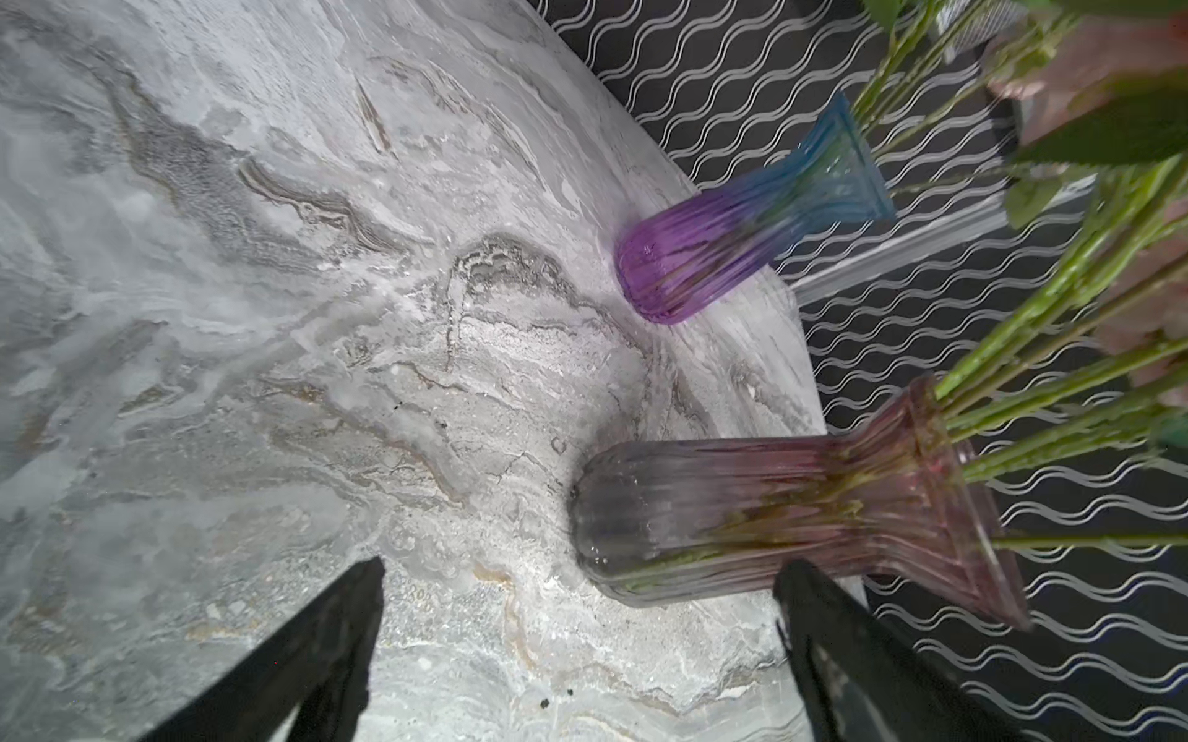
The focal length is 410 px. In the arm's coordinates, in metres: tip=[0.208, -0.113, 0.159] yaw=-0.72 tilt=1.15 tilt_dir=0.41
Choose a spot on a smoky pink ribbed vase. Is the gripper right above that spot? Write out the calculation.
Smoky pink ribbed vase: pixel (690, 516)
Going straight down, the gripper lands at: (358, 589)
Offset right in the image ≈ 0.137 m
Offset up in the image ≈ 0.034 m
Image right, in the arm's axes = (cos(yaw), sin(yaw)) = (cos(-0.72), sin(-0.72)) = (0.752, -0.659)
Image up, in the arm's axes = (-sin(yaw), cos(yaw)) = (0.659, 0.752)
Move = offset right × image right + offset up × image up = 0.137 × (0.752, -0.659) + 0.034 × (0.659, 0.752) = (0.125, -0.065) m
New position = tip + move = (0.208, -0.113) + (0.125, -0.065) = (0.333, -0.178) m
Length of the move = √(0.125² + (-0.065)²) = 0.141 m
Lined up (within 0.02 m)? 0.141 ≥ 0.02, so no
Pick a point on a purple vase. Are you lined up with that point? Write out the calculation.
Purple vase: pixel (690, 251)
Going straight down, the gripper lands at: (358, 589)
Offset right in the image ≈ 0.201 m
Offset up in the image ≈ 0.260 m
Image right, in the arm's axes = (cos(yaw), sin(yaw)) = (cos(-0.72), sin(-0.72)) = (0.752, -0.659)
Image up, in the arm's axes = (-sin(yaw), cos(yaw)) = (0.659, 0.752)
Move = offset right × image right + offset up × image up = 0.201 × (0.752, -0.659) + 0.260 × (0.659, 0.752) = (0.322, 0.063) m
New position = tip + move = (0.208, -0.113) + (0.322, 0.063) = (0.530, -0.050) m
Length of the move = √(0.322² + 0.063²) = 0.328 m
Lined up (within 0.02 m)? 0.328 ≥ 0.02, so no
